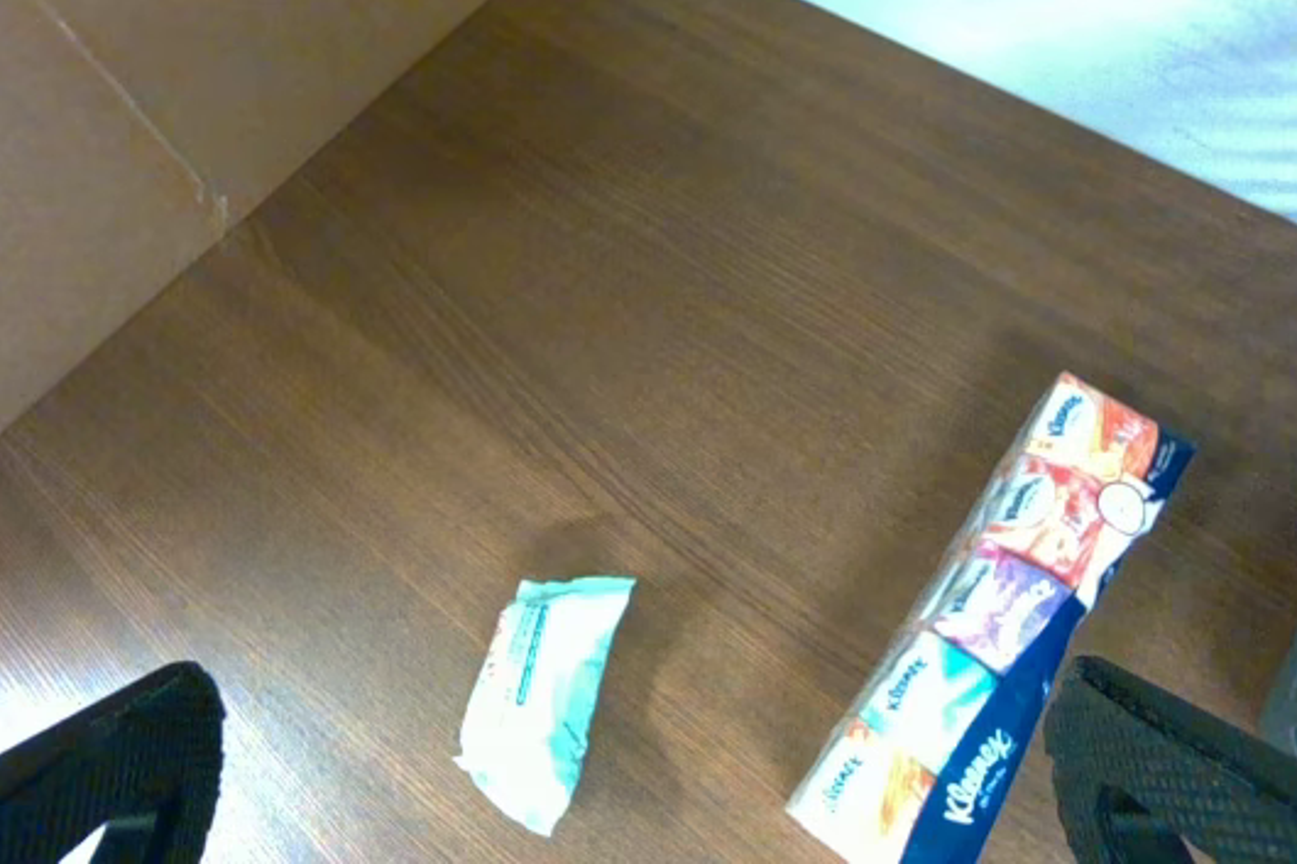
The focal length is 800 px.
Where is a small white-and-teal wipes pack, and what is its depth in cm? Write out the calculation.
Pixel: (542, 676)
Opposite edges: (504, 811), (567, 583)
Apparent size = sqrt((567 - 504)^2 + (811 - 583)^2) = 237 px
Physical size: about 11.2 cm
Distance = focal length * physical size / apparent size = 800 * 11.2 / 237 = 37.8 cm
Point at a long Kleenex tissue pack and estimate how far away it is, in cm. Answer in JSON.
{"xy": [899, 794], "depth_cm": 34.7}
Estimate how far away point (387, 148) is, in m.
0.600
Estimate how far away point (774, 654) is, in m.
0.430
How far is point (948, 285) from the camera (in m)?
0.514
